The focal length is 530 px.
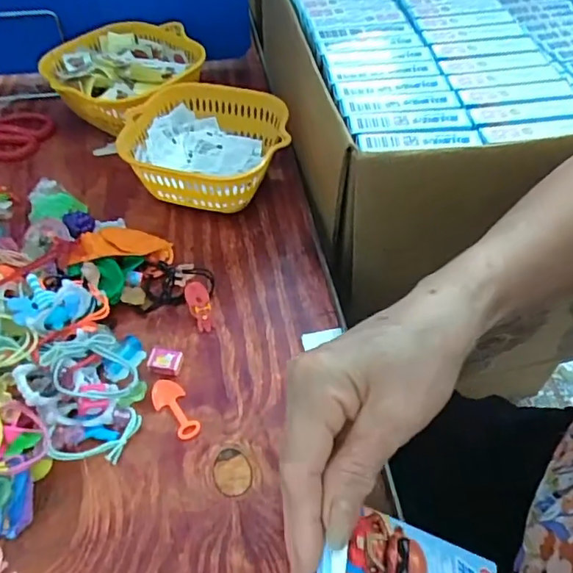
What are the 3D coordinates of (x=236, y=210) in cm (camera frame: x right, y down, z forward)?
(-4.5, -6.8, 47.7)

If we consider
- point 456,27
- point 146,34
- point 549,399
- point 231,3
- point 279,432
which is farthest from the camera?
point 549,399

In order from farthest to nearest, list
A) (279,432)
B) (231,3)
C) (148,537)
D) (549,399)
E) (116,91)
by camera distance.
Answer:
(549,399) → (231,3) → (116,91) → (279,432) → (148,537)

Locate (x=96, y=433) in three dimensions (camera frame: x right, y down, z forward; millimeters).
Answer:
(-123, 96, 347)

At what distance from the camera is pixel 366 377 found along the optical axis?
0.230 metres

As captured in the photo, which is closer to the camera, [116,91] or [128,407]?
[128,407]

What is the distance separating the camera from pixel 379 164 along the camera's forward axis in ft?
1.256

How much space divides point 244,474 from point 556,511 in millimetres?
192

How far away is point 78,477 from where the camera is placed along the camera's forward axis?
1.099ft

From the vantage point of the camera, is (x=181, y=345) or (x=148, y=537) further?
(x=181, y=345)

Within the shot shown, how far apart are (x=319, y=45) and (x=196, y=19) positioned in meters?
0.520

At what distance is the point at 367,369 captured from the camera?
9.06 inches

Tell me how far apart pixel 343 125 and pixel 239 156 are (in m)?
0.152

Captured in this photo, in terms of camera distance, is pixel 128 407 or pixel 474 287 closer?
pixel 474 287

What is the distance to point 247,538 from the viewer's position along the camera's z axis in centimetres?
31.2

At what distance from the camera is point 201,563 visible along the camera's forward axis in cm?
30.2

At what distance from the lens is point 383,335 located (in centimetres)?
24.2

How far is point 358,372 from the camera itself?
0.230 m

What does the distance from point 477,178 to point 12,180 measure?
43.0cm

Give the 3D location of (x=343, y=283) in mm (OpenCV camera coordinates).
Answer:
(51, -3, 481)

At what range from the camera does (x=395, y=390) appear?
0.231 meters

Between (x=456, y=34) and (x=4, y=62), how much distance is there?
511 millimetres

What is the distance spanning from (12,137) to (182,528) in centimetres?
45.4
